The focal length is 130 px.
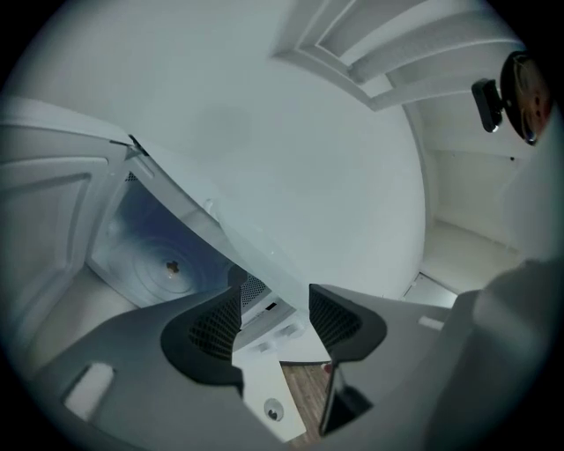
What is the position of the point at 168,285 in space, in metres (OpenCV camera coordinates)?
(-0.247, 0.136, 0.229)

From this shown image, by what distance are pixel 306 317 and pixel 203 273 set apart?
1.009 ft

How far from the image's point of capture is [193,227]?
0.148 m

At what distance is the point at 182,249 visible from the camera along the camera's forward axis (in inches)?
13.53

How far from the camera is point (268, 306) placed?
234 mm

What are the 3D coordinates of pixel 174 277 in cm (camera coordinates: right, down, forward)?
(-25.3, 12.6, 25.9)

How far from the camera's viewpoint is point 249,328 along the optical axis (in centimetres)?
23.1

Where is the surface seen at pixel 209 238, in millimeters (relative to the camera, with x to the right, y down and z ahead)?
(-91, 18, 158)

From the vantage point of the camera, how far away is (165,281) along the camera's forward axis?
0.227m

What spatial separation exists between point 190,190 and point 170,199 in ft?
0.087

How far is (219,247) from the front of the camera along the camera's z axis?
16.7 cm

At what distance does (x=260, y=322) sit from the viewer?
0.229 m

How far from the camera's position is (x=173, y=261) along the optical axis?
28.3 cm

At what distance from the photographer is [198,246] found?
0.395 m
